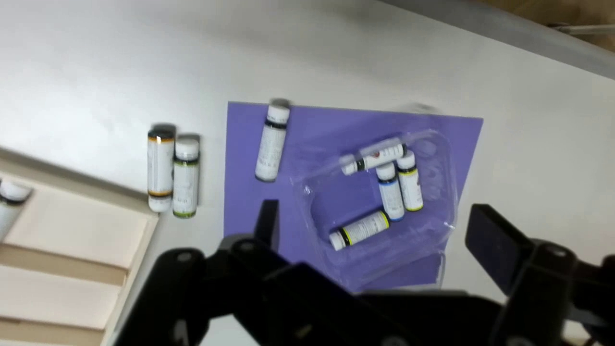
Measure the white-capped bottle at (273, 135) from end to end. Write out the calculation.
True size ≈ 9.2 cm
Edge pixels: (264, 181), (281, 99)
Size in pixels = √((281 − 264)² + (181 − 99)²) = 84 px
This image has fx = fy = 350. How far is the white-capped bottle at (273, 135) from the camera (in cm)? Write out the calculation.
Depth = focal length × true size / size in pixels = 350 × 9.2 / 84 = 38.3 cm
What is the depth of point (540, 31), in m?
0.441
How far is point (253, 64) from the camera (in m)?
0.354
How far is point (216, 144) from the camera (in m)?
0.373
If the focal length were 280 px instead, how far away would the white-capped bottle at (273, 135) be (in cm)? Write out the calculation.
Depth = focal length × true size / size in pixels = 280 × 9.2 / 84 = 30.7 cm
